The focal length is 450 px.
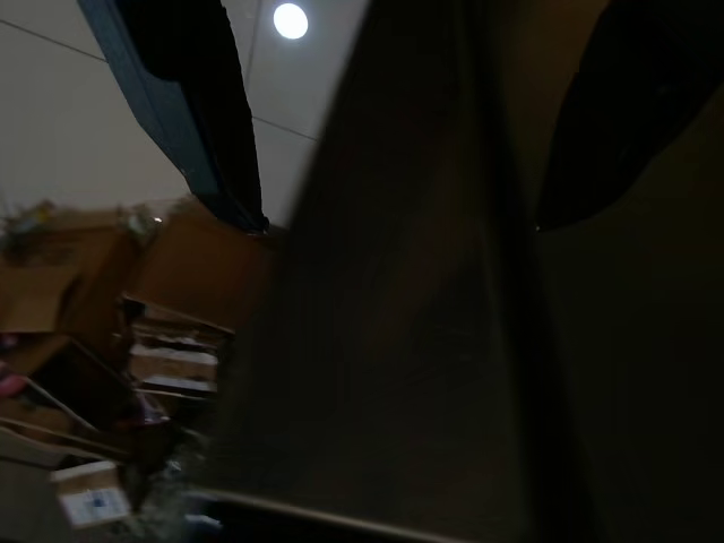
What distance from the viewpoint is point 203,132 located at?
0.068m

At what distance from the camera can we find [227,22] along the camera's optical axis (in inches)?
3.25

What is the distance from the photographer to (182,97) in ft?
0.205

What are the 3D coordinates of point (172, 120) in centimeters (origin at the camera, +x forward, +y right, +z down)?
(7.0, -2.9, -2.4)

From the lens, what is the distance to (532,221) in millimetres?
108

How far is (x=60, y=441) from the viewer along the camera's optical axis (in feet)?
2.747

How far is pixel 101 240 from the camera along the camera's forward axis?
92.3 cm

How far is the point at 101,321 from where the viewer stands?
85.7 cm

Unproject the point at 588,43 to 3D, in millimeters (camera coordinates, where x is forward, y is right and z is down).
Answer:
(83, 42, -43)

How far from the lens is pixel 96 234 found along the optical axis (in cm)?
93.6

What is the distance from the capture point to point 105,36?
6.5cm
